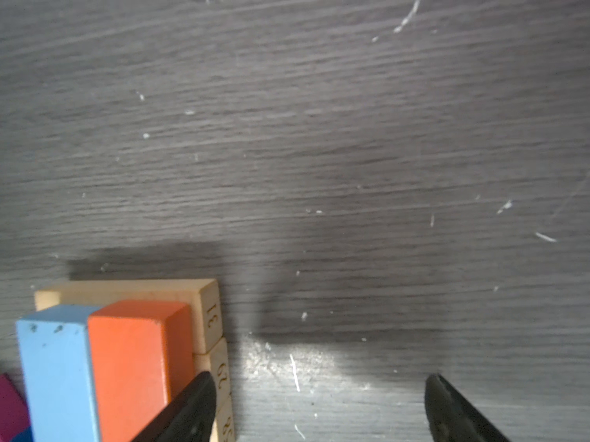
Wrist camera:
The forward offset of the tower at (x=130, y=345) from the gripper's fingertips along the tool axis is 0.6cm.
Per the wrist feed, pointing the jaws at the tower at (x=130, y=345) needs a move up.
